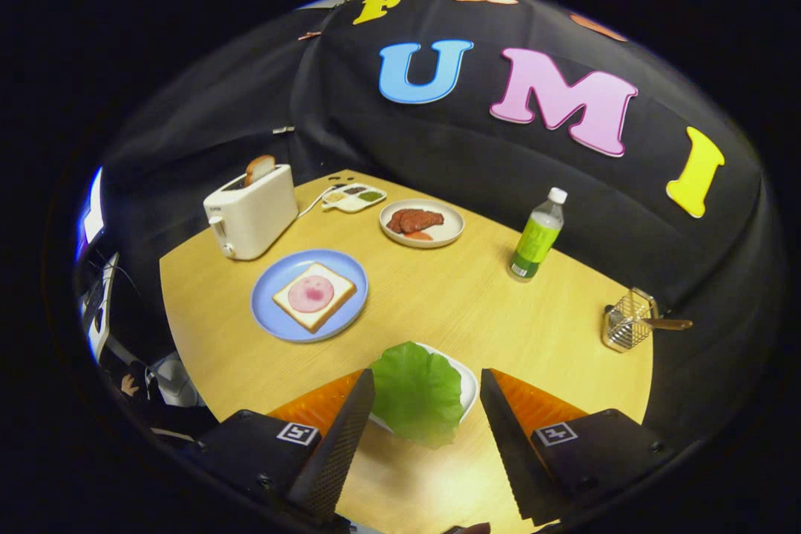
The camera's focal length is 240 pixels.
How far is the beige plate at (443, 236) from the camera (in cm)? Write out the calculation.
Actual size ≈ 20.5 cm
Edges: (380, 223), (464, 223)
Size in pixels = 464 − 380 = 84 px
Depth = focal length × actual size ÷ size in pixels = 240 × 20.5 ÷ 84 = 58.6 cm
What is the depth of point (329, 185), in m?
0.746
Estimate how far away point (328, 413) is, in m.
0.086
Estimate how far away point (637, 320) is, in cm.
36.2
